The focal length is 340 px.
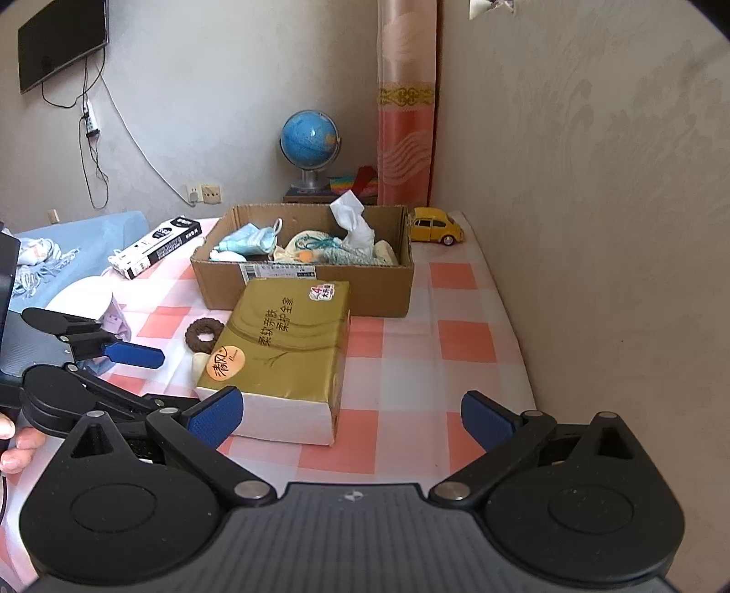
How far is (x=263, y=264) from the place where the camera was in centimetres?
31.3

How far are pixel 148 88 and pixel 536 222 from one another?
1.510 meters

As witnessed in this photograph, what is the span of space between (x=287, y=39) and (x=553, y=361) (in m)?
1.287

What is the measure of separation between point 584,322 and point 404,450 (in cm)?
16.5

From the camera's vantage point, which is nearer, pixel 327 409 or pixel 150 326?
pixel 327 409

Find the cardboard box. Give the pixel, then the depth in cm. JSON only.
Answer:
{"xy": [365, 292], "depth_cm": 32.7}

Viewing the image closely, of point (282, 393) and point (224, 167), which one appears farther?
point (224, 167)

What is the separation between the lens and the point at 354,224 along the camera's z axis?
379mm

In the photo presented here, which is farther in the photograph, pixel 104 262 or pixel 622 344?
pixel 104 262

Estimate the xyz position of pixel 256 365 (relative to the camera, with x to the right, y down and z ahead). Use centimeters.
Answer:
(-6.7, 3.5, 22.3)

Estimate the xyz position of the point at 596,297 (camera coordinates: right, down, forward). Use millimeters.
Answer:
(169, -12, 195)

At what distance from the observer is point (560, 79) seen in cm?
20.2

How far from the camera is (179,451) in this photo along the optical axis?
6.3cm

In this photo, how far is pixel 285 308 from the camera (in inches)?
10.54

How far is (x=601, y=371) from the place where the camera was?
18.3cm

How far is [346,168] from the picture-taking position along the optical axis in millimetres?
1246

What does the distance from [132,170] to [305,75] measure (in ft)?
2.967

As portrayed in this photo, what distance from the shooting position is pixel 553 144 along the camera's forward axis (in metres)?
0.239
